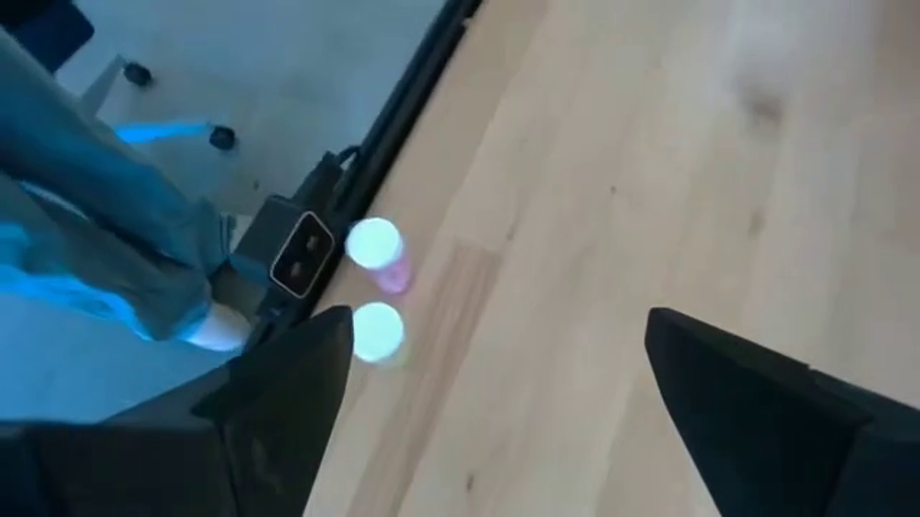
Operator: what's the side-to-side gap from the fingers to the yellowish bottle at (377, 333)
A) 4.9 centimeters right
B) 4.9 centimeters left
Robot: B) 4.9 centimeters left
Operator: Is the pink bottle at (377, 246) left or right of the gripper, and by how much?
A) 5.2 centimeters left
B) 5.2 centimeters right
Robot: A) 5.2 centimeters left
Operator: How far away from the viewer does the yellowish bottle at (377, 333) sit?
A) 13.1 centimeters
B) 35.9 centimeters
C) 59.3 centimeters
D) 21.7 centimeters
Robot: D) 21.7 centimeters
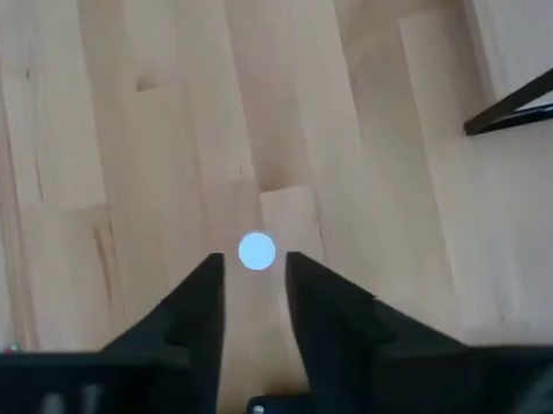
Operator: How far away from the viewer does the white-capped bottle sit?
A) 26.3 centimeters
B) 73.0 centimeters
C) 121.7 centimeters
D) 43.8 centimeters
Robot: A) 26.3 centimeters
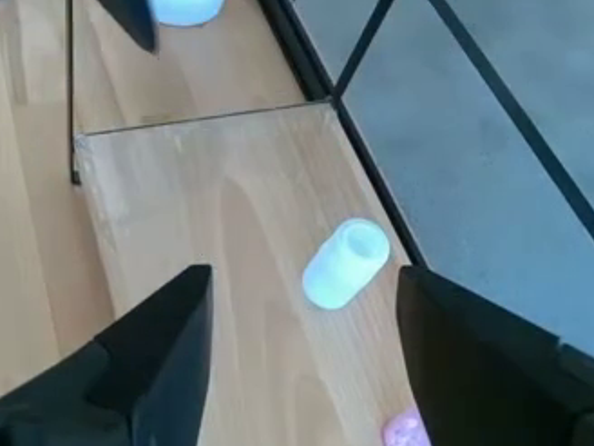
Operator: How far away from the viewer does the white bottle at (346, 261) sit?
A) 19.7 centimeters
B) 54.1 centimeters
C) 32.6 centimeters
Robot: C) 32.6 centimeters
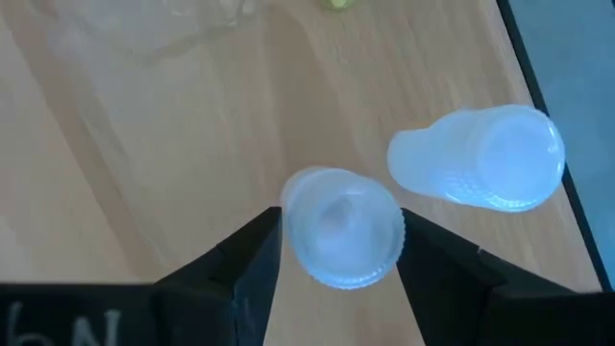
Operator: How far away from the viewer does the white bottle at (341, 226) sit?
A) 16.9 centimeters
B) 4.9 centimeters
C) 9.1 centimeters
D) 31.3 centimeters
Robot: C) 9.1 centimeters
